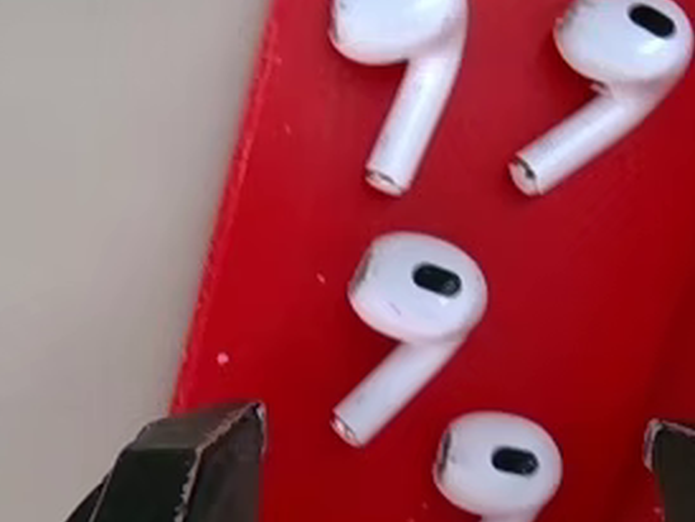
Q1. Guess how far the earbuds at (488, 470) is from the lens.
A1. Somewhere near 14.0 centimetres.

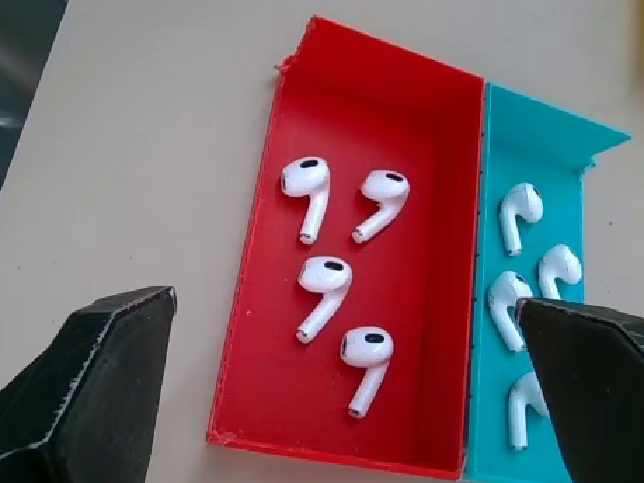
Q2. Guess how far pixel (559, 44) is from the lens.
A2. Somewhere near 28.9 centimetres.

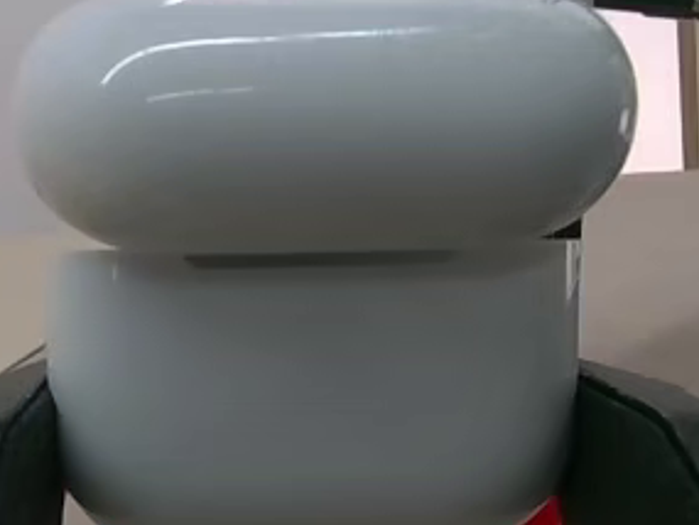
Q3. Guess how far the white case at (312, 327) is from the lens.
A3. Somewhere near 8.6 centimetres.

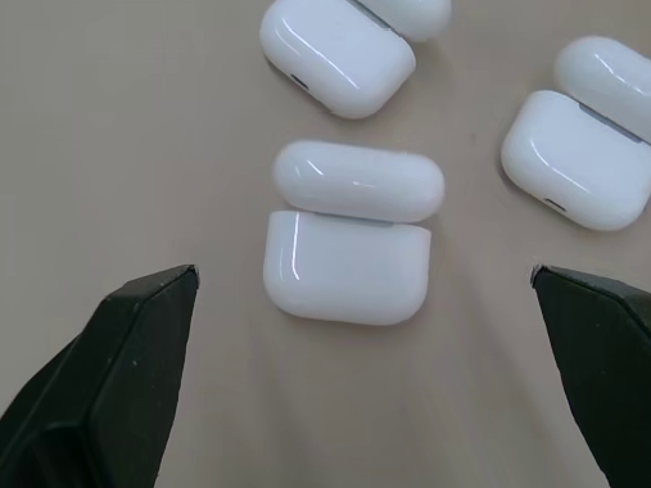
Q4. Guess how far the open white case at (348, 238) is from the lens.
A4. Somewhere near 14.6 centimetres.

